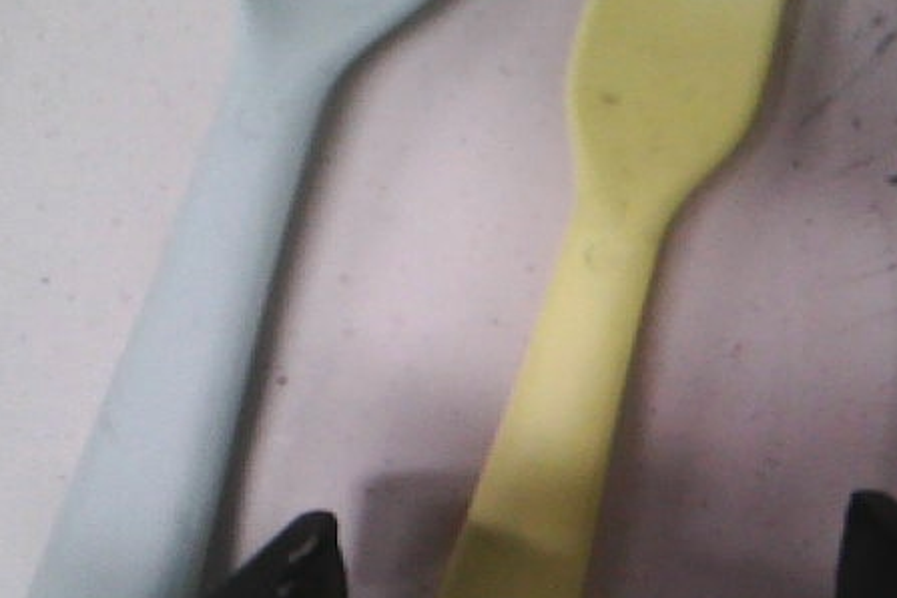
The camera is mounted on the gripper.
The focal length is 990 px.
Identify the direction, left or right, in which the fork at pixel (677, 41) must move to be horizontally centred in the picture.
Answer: Left
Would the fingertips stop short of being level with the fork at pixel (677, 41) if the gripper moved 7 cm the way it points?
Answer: No
